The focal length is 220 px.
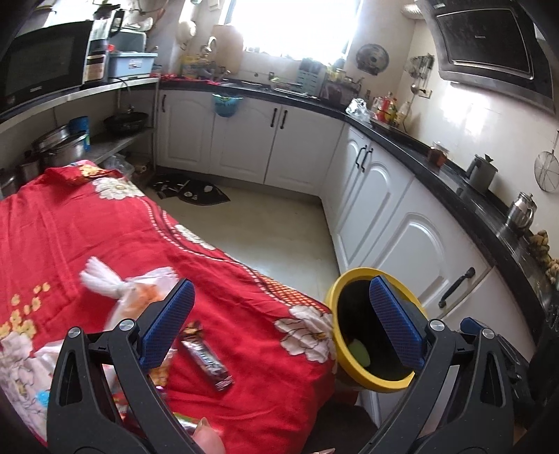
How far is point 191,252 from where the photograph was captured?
0.306m

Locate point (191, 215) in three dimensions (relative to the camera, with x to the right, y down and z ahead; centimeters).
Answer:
(-53.8, -4.2, 124.4)

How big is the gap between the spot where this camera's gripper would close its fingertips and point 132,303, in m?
0.144

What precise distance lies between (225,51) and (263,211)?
4.514 ft

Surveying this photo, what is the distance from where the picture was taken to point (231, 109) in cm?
113.9

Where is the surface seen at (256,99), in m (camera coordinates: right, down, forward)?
(-0.136, -0.755, 1.163)

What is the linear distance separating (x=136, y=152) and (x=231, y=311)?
5.031 feet

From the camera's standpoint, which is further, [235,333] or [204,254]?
[204,254]

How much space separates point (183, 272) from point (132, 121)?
126.2cm

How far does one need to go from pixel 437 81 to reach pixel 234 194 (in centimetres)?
175.1

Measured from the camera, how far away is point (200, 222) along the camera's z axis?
1.213 metres

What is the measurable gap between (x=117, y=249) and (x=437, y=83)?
1859 millimetres

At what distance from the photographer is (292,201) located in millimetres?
1631

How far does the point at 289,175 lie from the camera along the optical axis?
4.888ft

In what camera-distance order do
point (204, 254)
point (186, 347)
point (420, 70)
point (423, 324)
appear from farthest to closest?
point (420, 70) → point (204, 254) → point (186, 347) → point (423, 324)

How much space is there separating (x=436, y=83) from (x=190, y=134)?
1.800 m

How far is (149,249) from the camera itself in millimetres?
283

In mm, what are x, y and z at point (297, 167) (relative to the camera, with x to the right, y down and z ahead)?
(124, -377, 1450)

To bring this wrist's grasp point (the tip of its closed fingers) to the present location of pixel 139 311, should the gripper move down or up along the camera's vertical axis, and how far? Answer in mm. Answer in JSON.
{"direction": "down", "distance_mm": 47}

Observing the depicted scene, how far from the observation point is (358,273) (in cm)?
41.9

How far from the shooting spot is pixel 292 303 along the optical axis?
0.282m

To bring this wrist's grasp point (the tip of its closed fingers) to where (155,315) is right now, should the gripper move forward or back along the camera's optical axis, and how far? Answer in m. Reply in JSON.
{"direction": "back", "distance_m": 0.057}

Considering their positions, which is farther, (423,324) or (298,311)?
(298,311)

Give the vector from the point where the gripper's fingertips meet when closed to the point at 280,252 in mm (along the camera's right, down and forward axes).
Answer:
(5, 132, 1059)

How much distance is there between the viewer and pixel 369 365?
1.418 feet

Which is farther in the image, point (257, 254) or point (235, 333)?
point (257, 254)

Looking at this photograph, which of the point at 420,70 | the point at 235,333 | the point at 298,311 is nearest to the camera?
the point at 235,333
